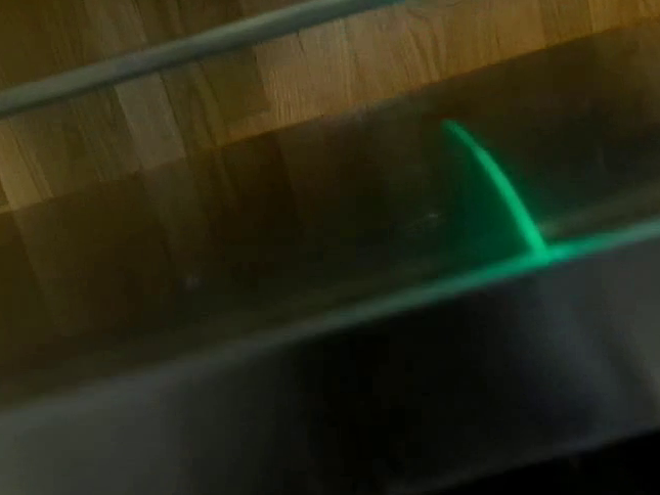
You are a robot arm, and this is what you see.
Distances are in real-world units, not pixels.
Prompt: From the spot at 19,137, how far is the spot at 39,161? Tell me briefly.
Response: Roughly 3.5 centimetres in a straight line.

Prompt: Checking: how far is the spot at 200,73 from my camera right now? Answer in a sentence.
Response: I'd estimate 88.2 centimetres.

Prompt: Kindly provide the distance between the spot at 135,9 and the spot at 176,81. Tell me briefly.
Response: About 9.1 centimetres apart.

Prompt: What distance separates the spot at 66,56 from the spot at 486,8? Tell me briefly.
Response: Best guess: 49.4 centimetres.

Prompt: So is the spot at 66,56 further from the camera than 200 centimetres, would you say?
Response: No

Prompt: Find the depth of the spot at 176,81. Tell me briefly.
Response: 88.1 centimetres.

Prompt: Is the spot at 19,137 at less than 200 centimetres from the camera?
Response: Yes

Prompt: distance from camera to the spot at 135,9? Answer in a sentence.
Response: It's roughly 85.4 centimetres from the lens.

